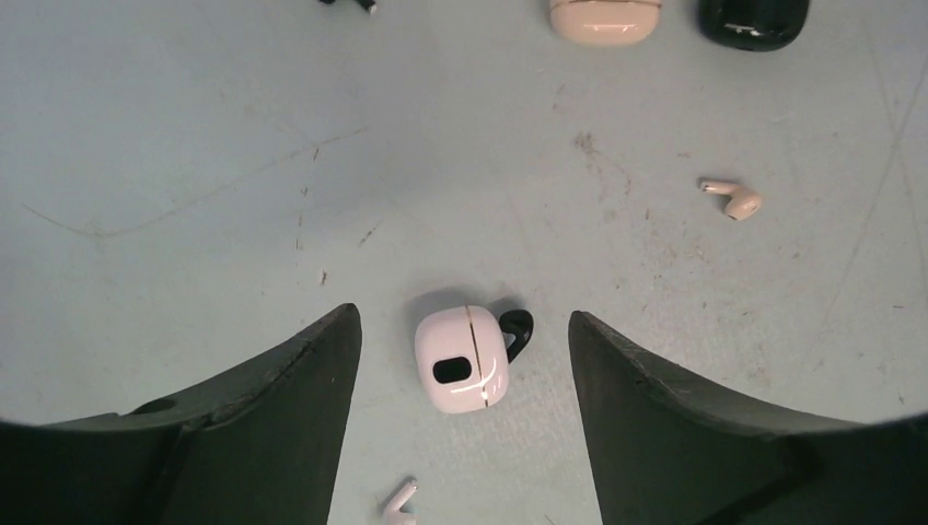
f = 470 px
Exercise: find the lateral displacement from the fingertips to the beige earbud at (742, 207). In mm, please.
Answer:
149 mm to the right, more or less.
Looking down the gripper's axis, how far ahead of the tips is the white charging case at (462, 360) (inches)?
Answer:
Roughly 1.1 in ahead of the tips.
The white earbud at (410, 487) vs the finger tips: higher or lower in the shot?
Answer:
The white earbud at (410, 487) is lower in the shot.
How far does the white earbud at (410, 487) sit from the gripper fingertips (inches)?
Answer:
roughly 6.0 in
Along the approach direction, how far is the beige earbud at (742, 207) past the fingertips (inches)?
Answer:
Roughly 3.9 in.
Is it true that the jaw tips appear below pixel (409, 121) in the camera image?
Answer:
Yes.
